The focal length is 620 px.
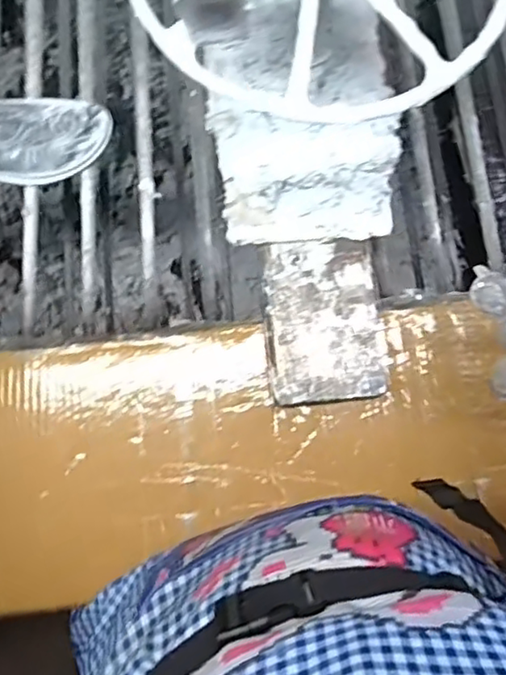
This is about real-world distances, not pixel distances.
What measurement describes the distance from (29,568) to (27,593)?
21 mm

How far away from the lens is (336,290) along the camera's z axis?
24.11 inches

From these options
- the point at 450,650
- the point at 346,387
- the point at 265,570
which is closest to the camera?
the point at 450,650

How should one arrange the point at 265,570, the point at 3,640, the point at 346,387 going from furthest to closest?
the point at 3,640
the point at 346,387
the point at 265,570

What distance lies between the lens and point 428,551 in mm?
396

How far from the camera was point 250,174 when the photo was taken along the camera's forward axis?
0.601 metres

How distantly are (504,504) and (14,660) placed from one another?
48.33 inches

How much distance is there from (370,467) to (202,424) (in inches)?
6.67

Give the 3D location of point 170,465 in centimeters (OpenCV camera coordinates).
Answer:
(-7.7, 11.8, 62.4)

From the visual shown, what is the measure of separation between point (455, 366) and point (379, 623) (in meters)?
0.368

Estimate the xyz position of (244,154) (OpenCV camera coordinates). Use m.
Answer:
(-0.008, -0.184, 0.598)

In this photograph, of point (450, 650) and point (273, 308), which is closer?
point (450, 650)

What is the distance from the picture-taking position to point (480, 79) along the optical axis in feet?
3.446

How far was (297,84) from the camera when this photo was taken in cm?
39.8

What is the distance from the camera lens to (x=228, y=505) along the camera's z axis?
62.3 centimetres

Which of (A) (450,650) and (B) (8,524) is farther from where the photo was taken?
(B) (8,524)

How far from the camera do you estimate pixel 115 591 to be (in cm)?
59.7

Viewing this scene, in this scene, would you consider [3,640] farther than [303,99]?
Yes

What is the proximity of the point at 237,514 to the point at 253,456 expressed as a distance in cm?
5.5

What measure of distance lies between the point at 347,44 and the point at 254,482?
0.442 metres

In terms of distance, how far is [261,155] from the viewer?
1.930ft

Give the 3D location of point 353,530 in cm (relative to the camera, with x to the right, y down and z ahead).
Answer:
(6.3, 11.4, 39.5)

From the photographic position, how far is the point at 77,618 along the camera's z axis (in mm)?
631
